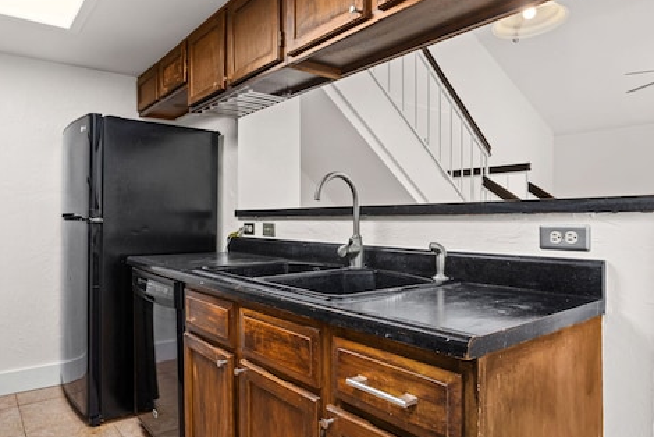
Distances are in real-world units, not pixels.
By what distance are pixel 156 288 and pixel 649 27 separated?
5290 millimetres

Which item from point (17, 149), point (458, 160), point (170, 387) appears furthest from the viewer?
point (458, 160)

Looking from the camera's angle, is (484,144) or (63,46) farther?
(484,144)

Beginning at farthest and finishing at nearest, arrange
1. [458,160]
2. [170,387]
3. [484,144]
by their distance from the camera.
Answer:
[458,160]
[484,144]
[170,387]

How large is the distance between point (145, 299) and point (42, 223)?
133 cm

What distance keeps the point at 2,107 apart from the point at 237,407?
256cm

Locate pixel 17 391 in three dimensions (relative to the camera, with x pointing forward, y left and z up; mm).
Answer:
(2788, 1995, -1116)

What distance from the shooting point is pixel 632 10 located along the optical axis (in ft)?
15.0

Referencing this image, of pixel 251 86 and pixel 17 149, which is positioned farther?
pixel 17 149

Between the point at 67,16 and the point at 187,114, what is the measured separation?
1.05 m

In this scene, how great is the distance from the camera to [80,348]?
2458 mm

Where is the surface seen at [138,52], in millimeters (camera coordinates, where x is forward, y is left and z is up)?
(2754, 1190, 1047)

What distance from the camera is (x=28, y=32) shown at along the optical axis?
244cm

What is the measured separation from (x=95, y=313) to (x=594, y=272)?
2.26 m

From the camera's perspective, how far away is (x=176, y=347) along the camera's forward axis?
1.88m

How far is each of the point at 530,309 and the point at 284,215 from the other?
1.49 metres

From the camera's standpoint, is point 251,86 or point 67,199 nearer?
point 251,86

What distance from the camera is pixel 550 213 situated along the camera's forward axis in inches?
55.3

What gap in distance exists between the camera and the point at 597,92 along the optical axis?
6011 mm

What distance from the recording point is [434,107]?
14.1ft

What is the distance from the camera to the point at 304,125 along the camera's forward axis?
3.46 meters

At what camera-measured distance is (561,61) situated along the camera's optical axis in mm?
5628

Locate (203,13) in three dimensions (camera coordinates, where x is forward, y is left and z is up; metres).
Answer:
(2.27, 0.64, 1.06)
